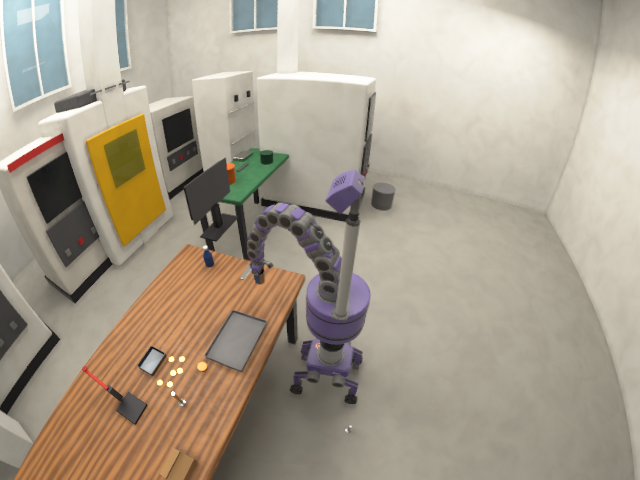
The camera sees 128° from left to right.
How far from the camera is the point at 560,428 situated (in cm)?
153.6

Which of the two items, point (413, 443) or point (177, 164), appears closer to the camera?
point (413, 443)

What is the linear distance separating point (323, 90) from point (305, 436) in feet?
10.94

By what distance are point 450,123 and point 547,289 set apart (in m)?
3.04

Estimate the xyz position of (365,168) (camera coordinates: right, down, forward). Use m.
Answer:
(0.612, -0.962, 3.741)

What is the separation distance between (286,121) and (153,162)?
178.2 centimetres

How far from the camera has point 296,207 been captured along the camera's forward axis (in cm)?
131.4

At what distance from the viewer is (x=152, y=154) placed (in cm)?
314.1

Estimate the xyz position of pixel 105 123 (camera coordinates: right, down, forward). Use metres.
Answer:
(-2.301, -1.250, 2.291)

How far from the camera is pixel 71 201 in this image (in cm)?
224.1

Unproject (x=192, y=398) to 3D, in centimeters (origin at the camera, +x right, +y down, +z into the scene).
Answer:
(-65.9, 82.0, 122.4)

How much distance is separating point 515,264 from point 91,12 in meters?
5.86

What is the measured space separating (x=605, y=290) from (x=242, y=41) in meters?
7.08

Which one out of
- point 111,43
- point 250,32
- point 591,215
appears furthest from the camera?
point 250,32

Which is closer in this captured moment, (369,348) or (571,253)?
(369,348)

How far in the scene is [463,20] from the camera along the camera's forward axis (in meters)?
3.12

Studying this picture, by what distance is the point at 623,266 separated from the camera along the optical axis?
2150mm

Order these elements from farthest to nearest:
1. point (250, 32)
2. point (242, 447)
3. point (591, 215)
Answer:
point (250, 32) > point (591, 215) > point (242, 447)

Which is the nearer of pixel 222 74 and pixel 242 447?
pixel 242 447

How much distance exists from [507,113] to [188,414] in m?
5.51

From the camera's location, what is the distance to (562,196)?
390.3cm

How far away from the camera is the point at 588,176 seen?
310.4 centimetres

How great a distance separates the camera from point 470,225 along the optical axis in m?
3.99
